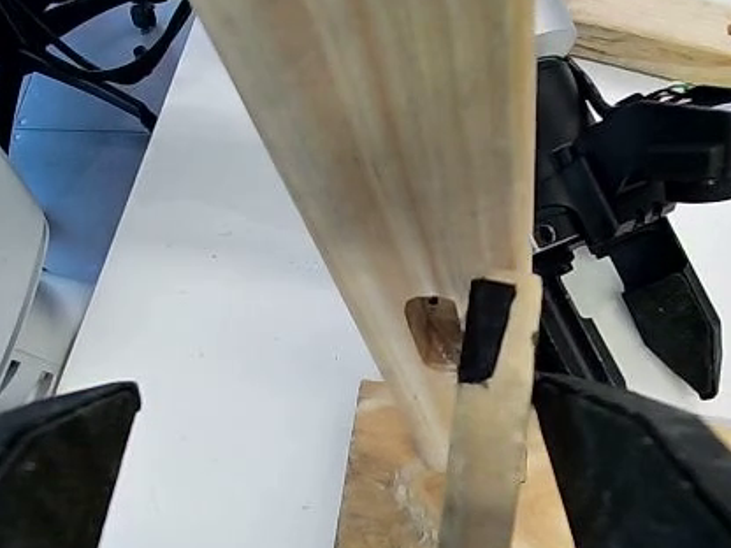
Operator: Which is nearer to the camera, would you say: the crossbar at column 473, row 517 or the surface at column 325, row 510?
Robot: crossbar at column 473, row 517
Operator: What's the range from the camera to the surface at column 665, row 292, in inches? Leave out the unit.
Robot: 8.9
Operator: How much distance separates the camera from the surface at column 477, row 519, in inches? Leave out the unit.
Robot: 3.0
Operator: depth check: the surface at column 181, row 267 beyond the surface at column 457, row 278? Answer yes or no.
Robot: yes
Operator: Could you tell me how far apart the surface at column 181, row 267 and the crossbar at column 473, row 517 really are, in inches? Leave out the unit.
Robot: 9.3
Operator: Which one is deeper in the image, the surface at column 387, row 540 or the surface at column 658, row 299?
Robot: surface at column 658, row 299
